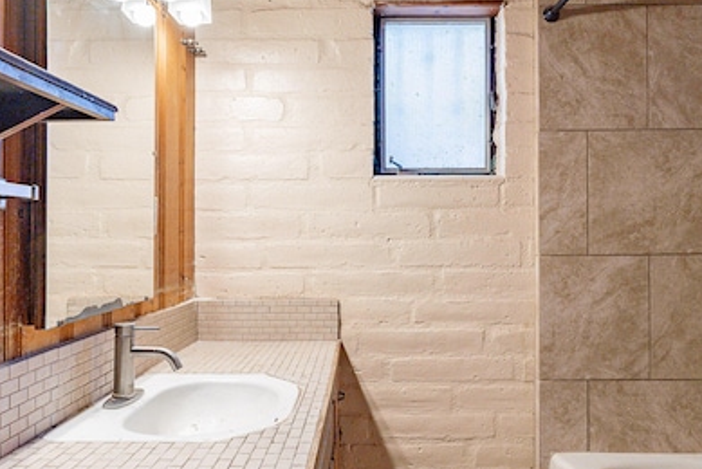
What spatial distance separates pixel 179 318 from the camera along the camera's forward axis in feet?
6.79

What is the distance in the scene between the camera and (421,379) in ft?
7.25

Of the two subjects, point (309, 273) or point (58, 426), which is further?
point (309, 273)

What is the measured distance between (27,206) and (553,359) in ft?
5.58

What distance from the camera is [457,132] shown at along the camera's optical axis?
234cm

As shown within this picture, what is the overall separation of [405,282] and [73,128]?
1.25 m

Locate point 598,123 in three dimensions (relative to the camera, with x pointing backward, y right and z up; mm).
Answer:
(-2032, 934, 419)

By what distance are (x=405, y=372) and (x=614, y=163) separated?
1.14m

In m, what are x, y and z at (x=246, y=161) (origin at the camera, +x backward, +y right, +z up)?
(-2.29, -0.39, 0.28)

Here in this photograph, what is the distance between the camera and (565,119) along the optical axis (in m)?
2.05

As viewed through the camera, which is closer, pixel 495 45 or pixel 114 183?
pixel 114 183

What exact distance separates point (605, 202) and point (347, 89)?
42.9 inches

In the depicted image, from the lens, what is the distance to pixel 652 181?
6.56 ft

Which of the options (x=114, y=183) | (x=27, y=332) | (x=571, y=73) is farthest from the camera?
(x=571, y=73)

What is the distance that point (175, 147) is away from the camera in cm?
214

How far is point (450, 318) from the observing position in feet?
7.20

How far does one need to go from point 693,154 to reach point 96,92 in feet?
6.44

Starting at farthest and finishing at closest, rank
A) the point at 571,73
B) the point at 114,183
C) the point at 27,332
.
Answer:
the point at 571,73 > the point at 114,183 > the point at 27,332

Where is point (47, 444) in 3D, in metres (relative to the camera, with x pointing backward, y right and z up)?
(-1.19, -0.58, -0.41)

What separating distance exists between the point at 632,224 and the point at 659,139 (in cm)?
34

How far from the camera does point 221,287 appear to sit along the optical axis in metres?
2.30

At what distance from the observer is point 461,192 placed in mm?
2182
